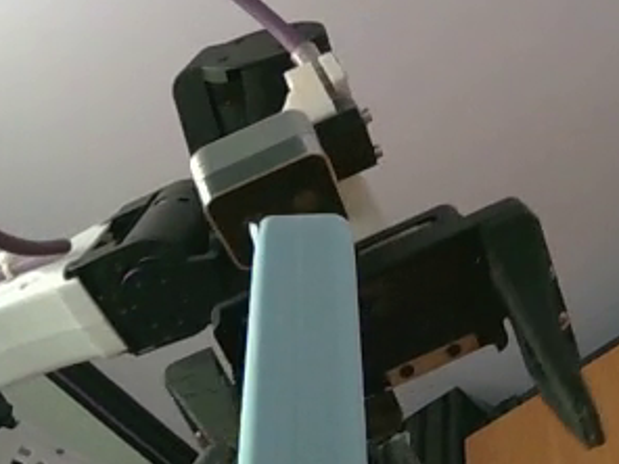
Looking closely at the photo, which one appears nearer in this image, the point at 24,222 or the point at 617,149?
the point at 617,149

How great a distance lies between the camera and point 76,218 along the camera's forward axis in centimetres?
77.7

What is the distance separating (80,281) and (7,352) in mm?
81

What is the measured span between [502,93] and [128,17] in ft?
1.041

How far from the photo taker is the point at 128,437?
2.861 ft

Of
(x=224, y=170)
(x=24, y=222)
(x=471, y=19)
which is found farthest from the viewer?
(x=24, y=222)

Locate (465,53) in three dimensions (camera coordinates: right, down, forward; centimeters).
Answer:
(12.7, -14.6, 66.4)

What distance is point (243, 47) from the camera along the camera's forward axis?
34.5cm

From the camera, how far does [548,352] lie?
0.821 feet

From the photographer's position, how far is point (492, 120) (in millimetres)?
689

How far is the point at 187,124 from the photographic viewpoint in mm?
358

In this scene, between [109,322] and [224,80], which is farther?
[109,322]

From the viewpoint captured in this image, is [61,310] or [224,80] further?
[61,310]

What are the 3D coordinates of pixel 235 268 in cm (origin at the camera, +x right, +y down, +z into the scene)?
(-3.3, 1.6, 36.6)

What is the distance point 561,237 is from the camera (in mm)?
732

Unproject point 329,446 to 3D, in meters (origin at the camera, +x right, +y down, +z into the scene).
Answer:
(0.002, 0.020, 0.078)

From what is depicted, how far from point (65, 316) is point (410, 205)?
1.296 feet

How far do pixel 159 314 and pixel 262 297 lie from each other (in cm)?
30.6

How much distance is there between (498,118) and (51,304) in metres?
0.421

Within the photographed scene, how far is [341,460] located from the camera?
7.7cm

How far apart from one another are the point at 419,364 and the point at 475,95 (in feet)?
1.347

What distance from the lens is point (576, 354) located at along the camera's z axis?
25.3 centimetres

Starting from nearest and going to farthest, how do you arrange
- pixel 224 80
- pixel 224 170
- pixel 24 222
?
1. pixel 224 170
2. pixel 224 80
3. pixel 24 222
